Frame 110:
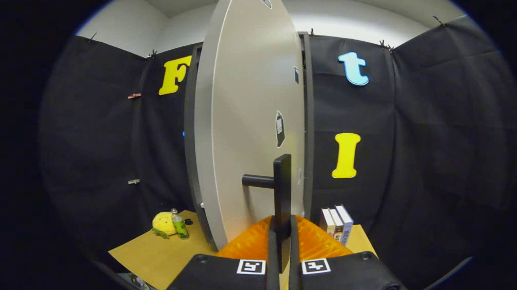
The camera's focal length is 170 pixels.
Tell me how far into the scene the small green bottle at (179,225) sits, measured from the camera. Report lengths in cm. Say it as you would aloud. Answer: sixty-four centimetres
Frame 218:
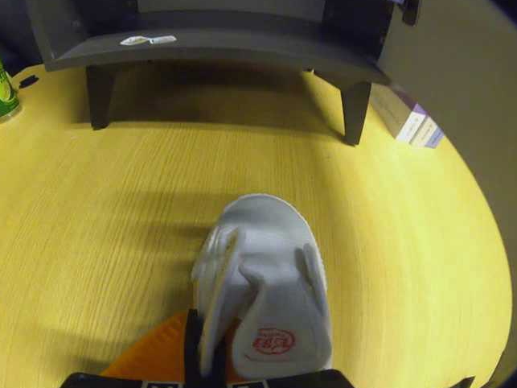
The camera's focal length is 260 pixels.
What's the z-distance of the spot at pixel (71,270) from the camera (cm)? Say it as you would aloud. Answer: seventeen centimetres
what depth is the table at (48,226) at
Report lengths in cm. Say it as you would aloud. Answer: nineteen centimetres
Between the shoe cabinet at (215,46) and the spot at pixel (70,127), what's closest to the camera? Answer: the shoe cabinet at (215,46)
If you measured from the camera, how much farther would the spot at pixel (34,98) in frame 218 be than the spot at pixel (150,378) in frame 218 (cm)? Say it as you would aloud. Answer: twenty-five centimetres
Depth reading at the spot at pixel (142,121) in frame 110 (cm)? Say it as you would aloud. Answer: ninety-six centimetres
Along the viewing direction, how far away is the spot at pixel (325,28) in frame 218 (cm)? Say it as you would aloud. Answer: thirty-two centimetres
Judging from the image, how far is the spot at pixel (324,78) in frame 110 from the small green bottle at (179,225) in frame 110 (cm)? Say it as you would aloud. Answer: one hundred fourteen centimetres
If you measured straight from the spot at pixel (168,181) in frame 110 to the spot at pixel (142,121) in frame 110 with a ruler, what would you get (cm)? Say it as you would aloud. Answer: forty-nine centimetres
